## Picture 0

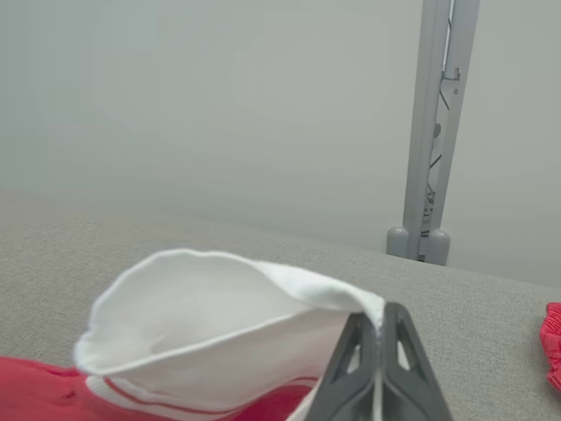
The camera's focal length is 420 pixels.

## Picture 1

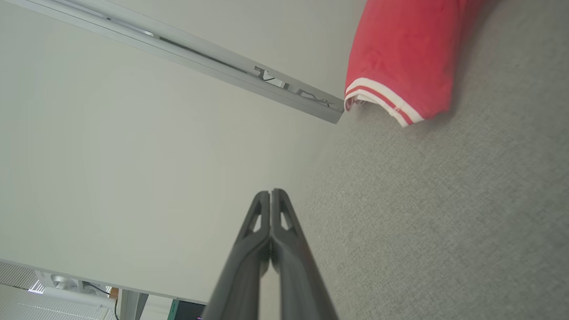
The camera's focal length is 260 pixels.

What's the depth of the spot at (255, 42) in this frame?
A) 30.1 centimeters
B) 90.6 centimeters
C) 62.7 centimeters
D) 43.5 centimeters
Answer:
C
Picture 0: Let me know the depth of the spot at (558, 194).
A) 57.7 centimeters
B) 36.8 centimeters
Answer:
A
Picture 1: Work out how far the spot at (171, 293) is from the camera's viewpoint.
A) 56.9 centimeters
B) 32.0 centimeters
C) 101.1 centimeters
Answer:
C
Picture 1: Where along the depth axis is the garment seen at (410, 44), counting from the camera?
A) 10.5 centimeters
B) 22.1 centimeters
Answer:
B
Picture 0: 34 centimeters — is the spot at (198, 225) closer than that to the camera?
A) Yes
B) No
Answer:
B
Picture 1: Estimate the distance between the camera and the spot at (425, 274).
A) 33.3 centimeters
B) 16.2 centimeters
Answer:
B
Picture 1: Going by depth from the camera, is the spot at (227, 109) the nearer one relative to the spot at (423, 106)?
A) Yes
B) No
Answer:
B
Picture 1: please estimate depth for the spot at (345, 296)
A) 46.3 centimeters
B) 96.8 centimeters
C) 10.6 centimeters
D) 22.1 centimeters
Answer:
D
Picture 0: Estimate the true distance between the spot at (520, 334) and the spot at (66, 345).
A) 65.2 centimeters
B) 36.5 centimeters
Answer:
B
